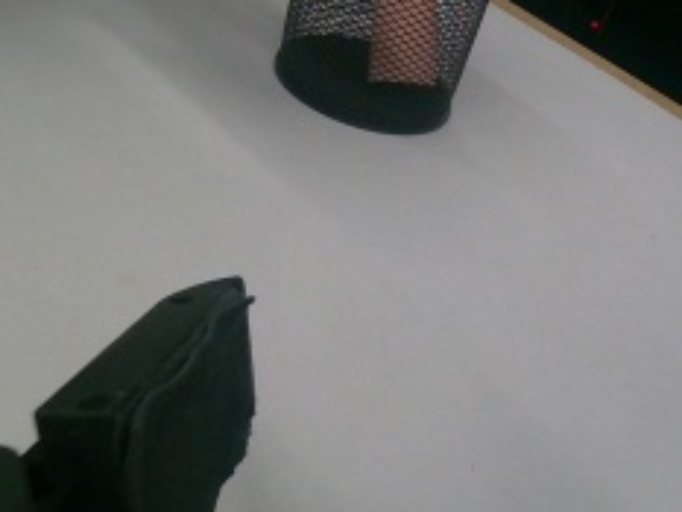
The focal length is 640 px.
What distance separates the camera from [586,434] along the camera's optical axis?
16.8 cm

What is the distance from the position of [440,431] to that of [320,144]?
0.436 feet

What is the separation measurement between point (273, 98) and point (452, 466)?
0.18 m

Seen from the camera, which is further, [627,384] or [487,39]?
[487,39]

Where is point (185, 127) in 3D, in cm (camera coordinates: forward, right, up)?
(24.1, -5.4, 4.6)

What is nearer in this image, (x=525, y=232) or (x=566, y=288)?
(x=566, y=288)

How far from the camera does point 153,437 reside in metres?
0.07

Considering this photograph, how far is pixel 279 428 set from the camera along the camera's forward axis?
152 millimetres

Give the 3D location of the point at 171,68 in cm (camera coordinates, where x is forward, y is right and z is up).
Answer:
(27.2, -6.7, 7.6)

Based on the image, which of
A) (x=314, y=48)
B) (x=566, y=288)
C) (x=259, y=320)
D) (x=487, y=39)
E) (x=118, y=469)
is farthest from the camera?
(x=487, y=39)

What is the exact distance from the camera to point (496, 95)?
1.106 feet

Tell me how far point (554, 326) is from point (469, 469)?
0.225ft

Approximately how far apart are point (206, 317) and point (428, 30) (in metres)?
0.20

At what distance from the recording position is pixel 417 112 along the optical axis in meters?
0.27

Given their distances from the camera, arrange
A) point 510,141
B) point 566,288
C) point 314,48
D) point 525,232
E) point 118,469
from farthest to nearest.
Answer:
point 510,141, point 314,48, point 525,232, point 566,288, point 118,469

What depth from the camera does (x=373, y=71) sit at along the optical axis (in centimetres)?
25.9

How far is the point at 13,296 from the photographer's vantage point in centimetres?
16.6

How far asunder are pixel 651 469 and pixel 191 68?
0.23 m

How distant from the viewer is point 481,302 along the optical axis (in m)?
0.20

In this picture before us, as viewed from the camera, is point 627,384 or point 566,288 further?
point 566,288

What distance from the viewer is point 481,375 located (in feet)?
0.58

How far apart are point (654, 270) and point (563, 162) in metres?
0.08

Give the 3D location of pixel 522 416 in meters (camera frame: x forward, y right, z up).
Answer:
(0.168, 0.050, -0.044)
